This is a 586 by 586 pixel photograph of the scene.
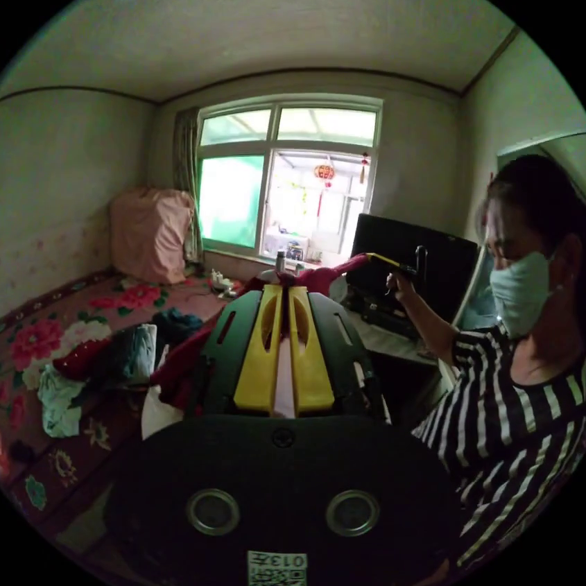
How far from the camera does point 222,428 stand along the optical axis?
0.048 metres

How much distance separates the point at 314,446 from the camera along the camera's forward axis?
4.5cm

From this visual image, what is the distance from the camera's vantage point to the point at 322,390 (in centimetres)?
6.7

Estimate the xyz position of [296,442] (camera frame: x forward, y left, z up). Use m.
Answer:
(0.046, -0.001, -0.042)

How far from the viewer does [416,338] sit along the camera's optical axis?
1356 mm

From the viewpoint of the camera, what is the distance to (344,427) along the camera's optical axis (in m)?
0.050

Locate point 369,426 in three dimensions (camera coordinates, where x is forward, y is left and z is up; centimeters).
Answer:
(5.0, -2.4, -4.1)

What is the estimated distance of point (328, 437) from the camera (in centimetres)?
4.8

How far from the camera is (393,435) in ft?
0.151

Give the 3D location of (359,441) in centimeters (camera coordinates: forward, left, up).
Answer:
(4.6, -2.0, -4.3)

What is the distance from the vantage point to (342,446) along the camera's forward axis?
45 millimetres

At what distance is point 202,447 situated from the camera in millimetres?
42
